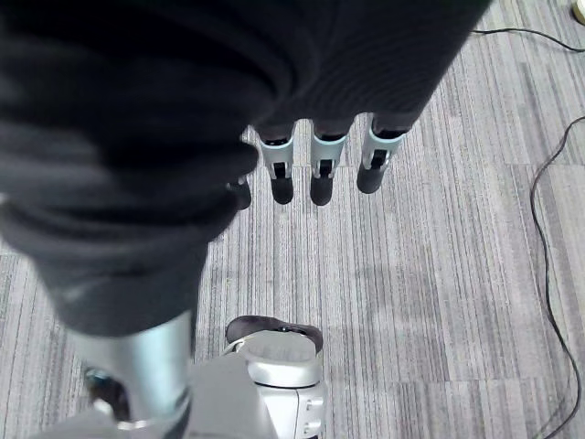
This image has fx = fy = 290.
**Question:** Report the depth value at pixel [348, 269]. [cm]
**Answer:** 61.4

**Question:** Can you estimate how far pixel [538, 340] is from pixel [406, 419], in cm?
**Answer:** 32.3

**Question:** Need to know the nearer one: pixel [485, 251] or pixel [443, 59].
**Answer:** pixel [443, 59]

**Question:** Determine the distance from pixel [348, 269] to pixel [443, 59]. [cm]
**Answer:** 56.7

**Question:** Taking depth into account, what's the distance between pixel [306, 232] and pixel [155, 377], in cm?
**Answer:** 55.9

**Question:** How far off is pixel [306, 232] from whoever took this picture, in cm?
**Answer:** 63.1

